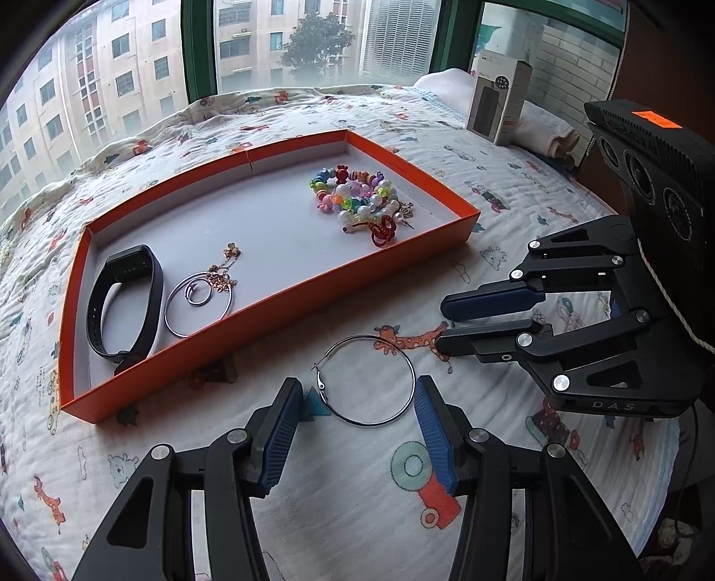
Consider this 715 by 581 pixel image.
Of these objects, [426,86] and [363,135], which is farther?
[426,86]

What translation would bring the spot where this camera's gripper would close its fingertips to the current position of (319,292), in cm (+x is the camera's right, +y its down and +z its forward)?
(-2.0, -4.4, 0.9)

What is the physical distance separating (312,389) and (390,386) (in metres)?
0.038

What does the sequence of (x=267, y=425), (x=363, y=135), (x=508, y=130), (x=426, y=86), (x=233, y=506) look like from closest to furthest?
(x=233, y=506)
(x=267, y=425)
(x=363, y=135)
(x=508, y=130)
(x=426, y=86)

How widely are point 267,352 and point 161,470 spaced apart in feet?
0.284

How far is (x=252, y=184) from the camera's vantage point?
0.227m

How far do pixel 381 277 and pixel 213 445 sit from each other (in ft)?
0.426

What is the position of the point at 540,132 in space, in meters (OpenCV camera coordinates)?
(0.338, -0.333, 0.345)

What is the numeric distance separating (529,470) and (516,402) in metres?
0.076

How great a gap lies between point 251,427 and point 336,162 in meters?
0.263

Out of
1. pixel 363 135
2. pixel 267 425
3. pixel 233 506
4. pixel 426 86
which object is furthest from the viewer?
pixel 426 86

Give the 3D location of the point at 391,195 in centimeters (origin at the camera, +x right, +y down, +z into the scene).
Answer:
(2.8, -9.6, 21.3)

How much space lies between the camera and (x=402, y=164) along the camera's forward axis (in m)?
0.221

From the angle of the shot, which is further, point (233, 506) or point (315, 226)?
point (315, 226)

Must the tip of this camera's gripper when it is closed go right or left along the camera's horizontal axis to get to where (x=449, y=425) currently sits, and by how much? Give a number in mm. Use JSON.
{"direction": "right", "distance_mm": 31}

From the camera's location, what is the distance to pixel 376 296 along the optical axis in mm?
163

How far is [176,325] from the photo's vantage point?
14.0cm

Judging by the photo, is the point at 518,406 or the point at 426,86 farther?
the point at 426,86

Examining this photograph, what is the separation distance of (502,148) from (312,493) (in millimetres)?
521

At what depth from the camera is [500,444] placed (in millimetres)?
70

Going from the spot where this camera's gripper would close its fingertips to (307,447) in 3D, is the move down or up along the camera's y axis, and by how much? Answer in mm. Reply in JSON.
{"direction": "down", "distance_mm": 27}

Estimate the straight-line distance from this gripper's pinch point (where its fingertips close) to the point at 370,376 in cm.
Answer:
0.8

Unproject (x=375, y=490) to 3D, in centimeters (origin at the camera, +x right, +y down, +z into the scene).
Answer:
(0.7, 7.9, 10.2)

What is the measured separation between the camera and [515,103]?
310 mm

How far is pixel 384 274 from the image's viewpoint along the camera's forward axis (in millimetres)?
165

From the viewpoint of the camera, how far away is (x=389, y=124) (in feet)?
1.164

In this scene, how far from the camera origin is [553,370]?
3.62 inches
